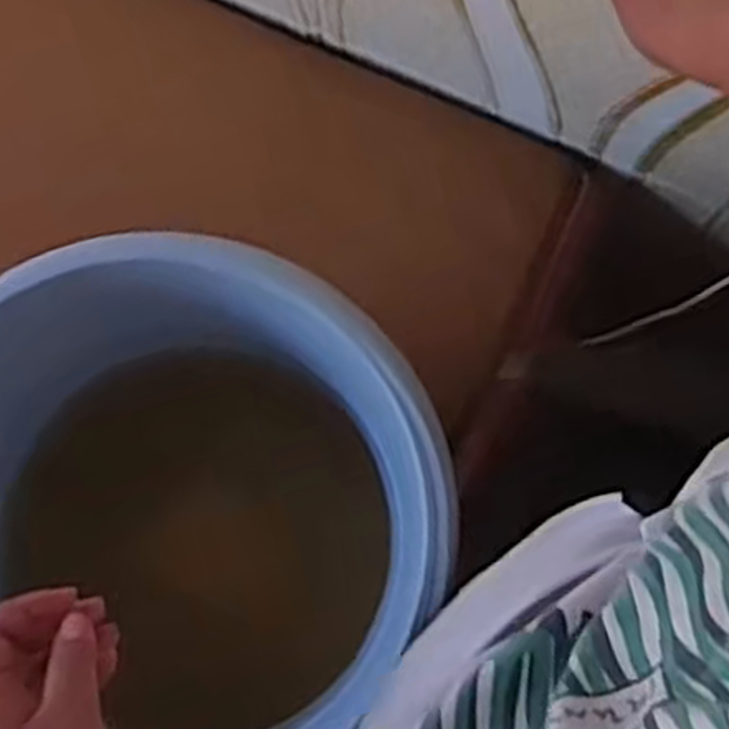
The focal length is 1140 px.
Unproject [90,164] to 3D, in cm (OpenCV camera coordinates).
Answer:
(-21.5, -15.7, 91.0)

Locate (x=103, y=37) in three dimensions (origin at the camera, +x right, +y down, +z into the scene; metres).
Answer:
(-0.202, -0.253, 0.899)

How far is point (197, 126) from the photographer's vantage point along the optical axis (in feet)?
3.03

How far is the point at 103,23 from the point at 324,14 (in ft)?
0.58

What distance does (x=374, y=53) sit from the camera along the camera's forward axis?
0.89 metres

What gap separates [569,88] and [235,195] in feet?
0.93

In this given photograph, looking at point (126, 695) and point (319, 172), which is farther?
point (319, 172)

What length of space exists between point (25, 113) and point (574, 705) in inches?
27.31

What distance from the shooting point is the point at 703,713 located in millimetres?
312

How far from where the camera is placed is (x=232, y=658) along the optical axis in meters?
0.89

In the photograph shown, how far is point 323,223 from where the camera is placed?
3.100 feet

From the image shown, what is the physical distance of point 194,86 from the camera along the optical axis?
3.006 feet

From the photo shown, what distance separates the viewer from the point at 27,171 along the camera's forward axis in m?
0.89

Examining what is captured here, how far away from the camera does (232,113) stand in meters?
0.92

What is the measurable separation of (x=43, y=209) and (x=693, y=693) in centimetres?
70.5

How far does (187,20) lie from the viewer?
908 millimetres

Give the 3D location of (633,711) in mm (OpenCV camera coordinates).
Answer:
(82, 105, 340)

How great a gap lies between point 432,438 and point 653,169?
332mm

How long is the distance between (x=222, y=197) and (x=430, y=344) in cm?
20.9

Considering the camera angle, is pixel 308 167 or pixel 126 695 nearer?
pixel 126 695
